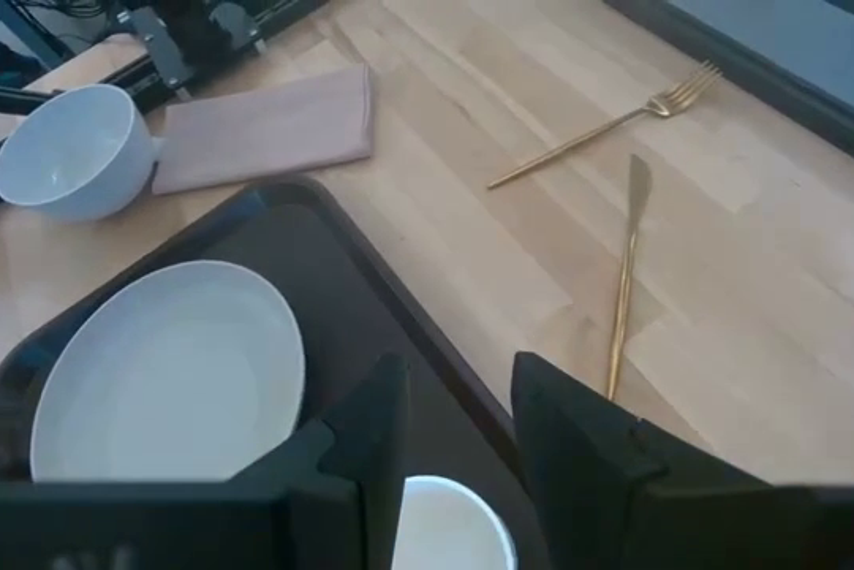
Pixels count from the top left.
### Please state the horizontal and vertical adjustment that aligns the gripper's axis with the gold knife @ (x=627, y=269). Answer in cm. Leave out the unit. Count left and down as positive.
[-14.8, 7.1]

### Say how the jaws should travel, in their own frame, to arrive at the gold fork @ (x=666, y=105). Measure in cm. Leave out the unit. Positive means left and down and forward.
[-20.7, -4.7, 38.3]

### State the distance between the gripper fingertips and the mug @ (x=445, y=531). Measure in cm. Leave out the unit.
19.6

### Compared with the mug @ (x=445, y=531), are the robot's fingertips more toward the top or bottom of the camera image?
top

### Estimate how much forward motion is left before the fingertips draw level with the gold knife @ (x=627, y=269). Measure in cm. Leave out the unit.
27.7

